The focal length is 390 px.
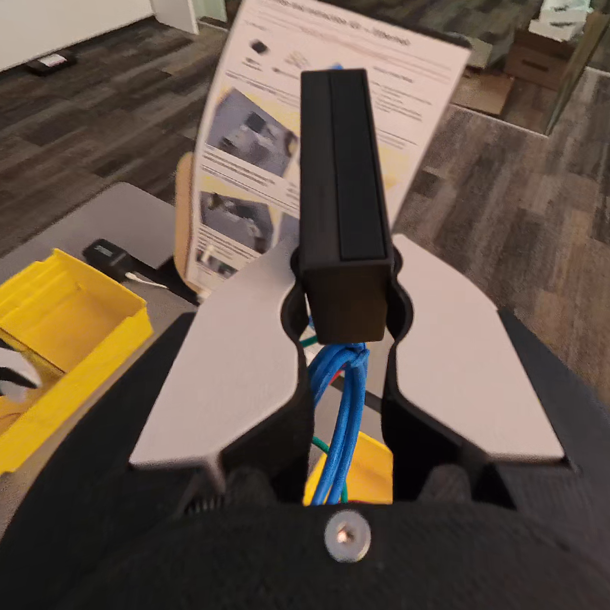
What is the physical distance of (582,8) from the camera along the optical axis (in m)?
2.301

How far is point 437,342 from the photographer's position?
8.3 cm

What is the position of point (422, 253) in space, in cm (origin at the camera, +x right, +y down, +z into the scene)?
(3.5, -1.6, 11.0)

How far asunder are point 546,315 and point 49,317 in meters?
1.696

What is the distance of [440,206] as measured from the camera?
6.412 ft

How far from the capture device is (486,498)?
65 millimetres

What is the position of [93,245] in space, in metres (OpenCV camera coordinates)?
(-0.397, -0.124, 0.805)

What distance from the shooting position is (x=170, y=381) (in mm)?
82

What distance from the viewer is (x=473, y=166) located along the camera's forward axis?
2.136m

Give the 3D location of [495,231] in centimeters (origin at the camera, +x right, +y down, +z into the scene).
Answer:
(96.7, -37.9, 185.2)

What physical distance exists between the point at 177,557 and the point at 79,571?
1.4 cm

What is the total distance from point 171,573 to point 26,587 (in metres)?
0.019

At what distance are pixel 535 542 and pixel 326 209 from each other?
8.2cm

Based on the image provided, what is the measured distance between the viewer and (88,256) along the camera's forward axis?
79.8 centimetres

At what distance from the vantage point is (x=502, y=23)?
10.941ft

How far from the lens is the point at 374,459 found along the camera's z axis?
23.42 inches
